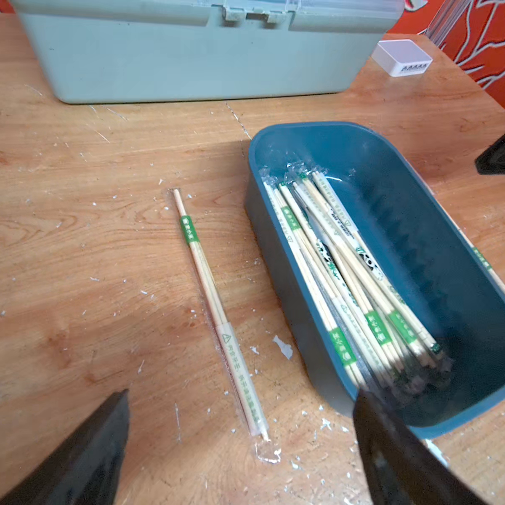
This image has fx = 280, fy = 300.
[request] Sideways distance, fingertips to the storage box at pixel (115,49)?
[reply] left 11.6 cm
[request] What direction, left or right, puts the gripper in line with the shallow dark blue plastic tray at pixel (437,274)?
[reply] right
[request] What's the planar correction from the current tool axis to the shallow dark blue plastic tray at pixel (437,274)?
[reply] right 18.5 cm, down 5.3 cm
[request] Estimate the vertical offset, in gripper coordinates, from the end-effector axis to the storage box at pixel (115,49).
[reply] up 12.2 cm
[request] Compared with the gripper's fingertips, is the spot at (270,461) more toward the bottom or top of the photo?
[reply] bottom
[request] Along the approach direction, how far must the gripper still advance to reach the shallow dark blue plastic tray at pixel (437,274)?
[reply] 15.9 cm
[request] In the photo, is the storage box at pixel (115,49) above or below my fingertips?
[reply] above
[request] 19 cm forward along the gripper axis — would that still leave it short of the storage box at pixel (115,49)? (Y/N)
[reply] Y
